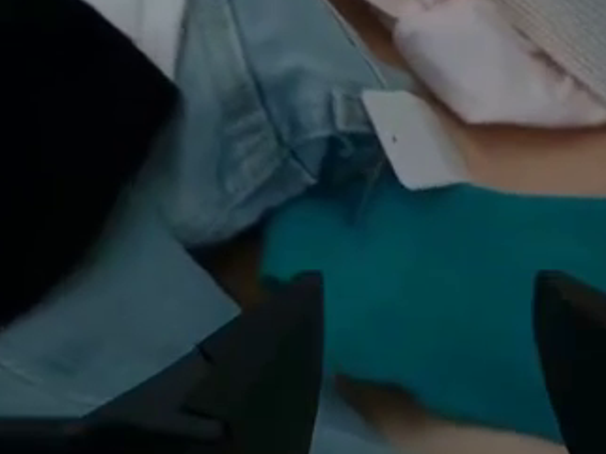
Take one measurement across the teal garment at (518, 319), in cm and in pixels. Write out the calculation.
Actual span ≈ 7.7 cm
Endpoints: (507, 429), (532, 196)
Apparent span = sqrt((532 - 507)^2 + (429 - 196)^2) = 234 px
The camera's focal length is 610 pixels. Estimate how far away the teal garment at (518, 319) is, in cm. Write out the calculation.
Distance from the camera = focal length * actual span / apparent span = 610 * 7.7 / 234 = 20.1 cm
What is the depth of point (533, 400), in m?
0.171
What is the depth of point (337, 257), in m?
0.187
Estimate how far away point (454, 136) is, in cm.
23.3
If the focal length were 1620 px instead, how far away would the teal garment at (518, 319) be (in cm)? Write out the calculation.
Distance from the camera = focal length * actual span / apparent span = 1620 * 7.7 / 234 = 53.3 cm
